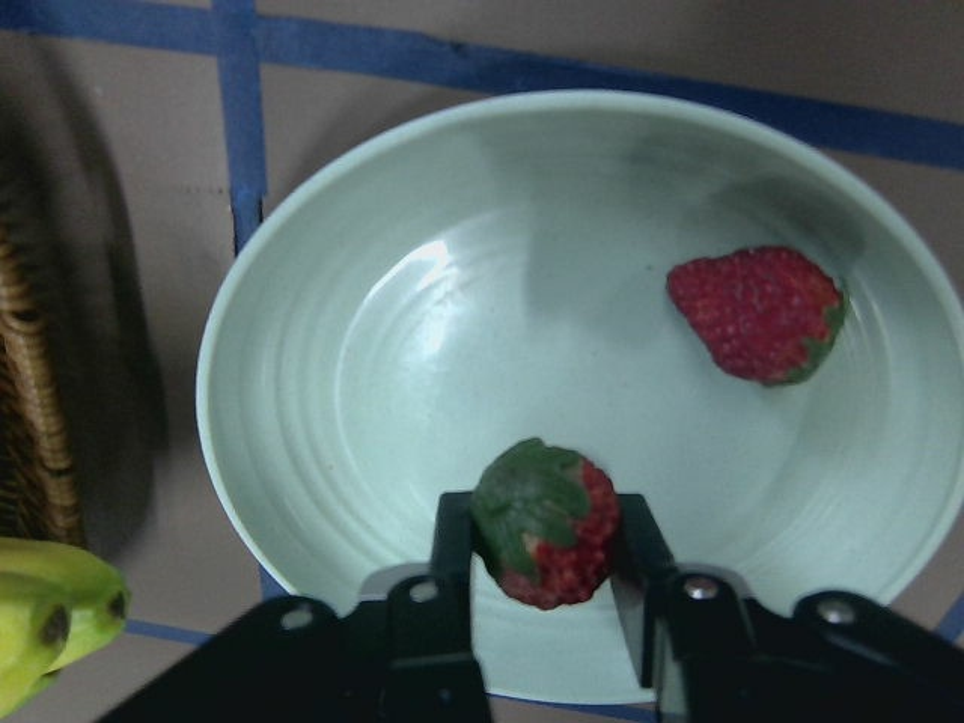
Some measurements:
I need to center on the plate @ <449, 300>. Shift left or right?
Left.

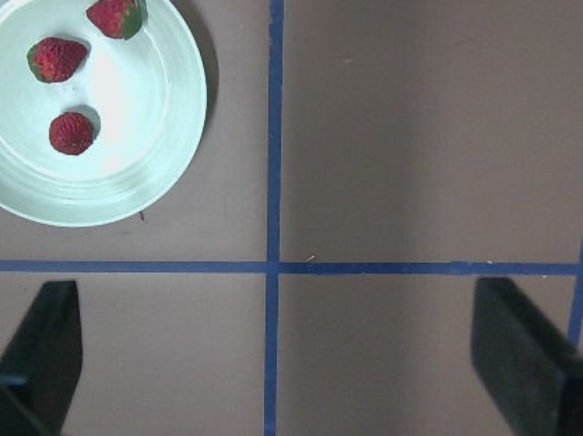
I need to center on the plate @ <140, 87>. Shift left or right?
Left.

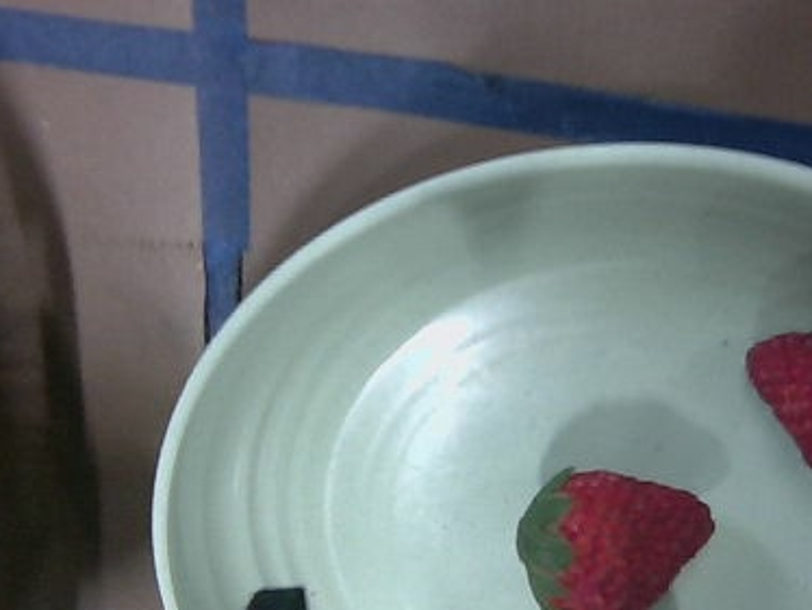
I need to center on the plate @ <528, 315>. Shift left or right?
Left.

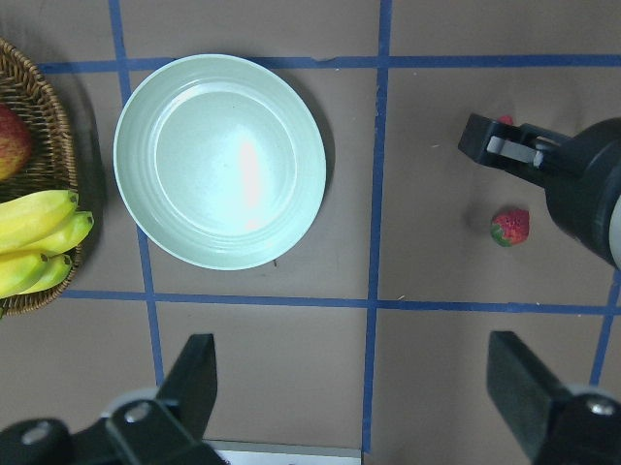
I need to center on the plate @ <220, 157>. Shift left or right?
Left.

